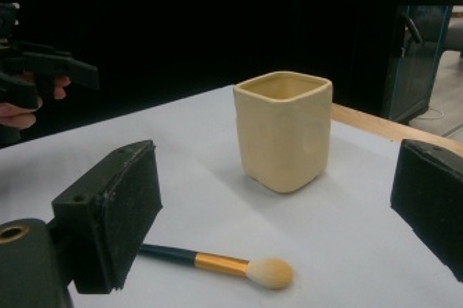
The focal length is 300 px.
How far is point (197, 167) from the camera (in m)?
0.395
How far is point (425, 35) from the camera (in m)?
1.702
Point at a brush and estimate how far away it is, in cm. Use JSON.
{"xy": [229, 264], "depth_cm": 24.1}
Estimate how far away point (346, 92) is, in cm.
159.4
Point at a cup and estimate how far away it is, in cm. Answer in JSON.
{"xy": [283, 128], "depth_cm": 28.2}
